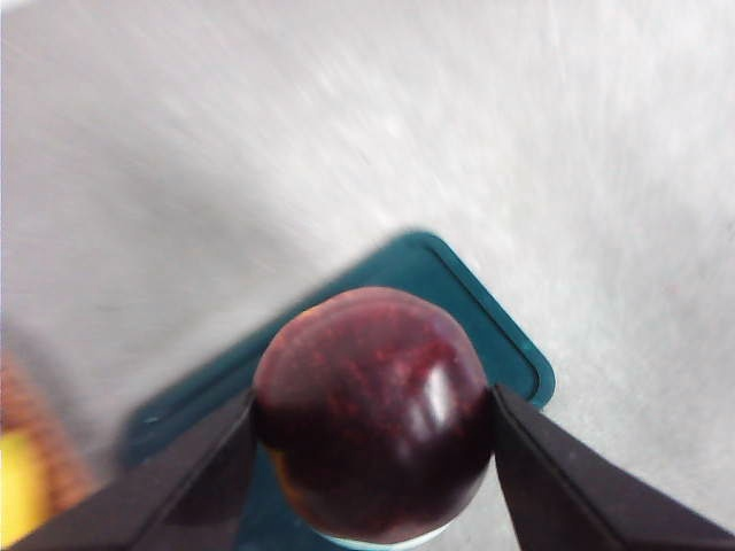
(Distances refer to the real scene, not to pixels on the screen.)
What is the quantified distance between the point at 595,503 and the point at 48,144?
439 millimetres

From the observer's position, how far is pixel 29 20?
42.4 centimetres

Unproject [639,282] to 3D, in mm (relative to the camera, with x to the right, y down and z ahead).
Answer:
(213, 6, 424)

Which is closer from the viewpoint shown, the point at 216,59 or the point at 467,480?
the point at 467,480

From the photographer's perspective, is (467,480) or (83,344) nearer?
(467,480)

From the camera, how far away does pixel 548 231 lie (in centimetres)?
43.0

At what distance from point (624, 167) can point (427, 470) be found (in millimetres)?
437

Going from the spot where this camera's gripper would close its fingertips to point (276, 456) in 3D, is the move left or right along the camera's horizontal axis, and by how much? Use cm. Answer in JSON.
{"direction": "left", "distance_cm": 2.3}

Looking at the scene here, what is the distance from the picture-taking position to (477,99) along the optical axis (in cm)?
46.9

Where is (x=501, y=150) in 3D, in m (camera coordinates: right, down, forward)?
(0.109, -0.109, 0.453)

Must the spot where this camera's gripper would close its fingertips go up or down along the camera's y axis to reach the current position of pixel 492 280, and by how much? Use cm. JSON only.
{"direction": "up", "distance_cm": 2.6}

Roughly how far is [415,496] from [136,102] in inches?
16.01

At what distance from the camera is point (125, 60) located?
1.394ft

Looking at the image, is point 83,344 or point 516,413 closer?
point 516,413

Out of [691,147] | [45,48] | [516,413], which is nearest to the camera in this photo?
[516,413]

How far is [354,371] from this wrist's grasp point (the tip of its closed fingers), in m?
0.02

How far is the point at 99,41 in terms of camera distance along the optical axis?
42.7 centimetres

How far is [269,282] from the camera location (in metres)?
0.38

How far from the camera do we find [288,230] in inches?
15.61

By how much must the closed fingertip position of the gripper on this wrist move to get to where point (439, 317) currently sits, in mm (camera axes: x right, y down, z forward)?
(14, -20, 3)

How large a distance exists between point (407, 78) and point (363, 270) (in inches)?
7.47

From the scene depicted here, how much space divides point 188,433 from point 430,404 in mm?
48

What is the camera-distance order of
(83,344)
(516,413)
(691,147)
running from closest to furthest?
(516,413) < (83,344) < (691,147)

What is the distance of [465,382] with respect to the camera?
0.12 meters

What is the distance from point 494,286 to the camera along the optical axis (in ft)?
1.33

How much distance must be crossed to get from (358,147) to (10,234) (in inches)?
10.27

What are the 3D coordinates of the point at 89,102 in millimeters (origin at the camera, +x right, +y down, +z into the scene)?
(-223, -135, 408)
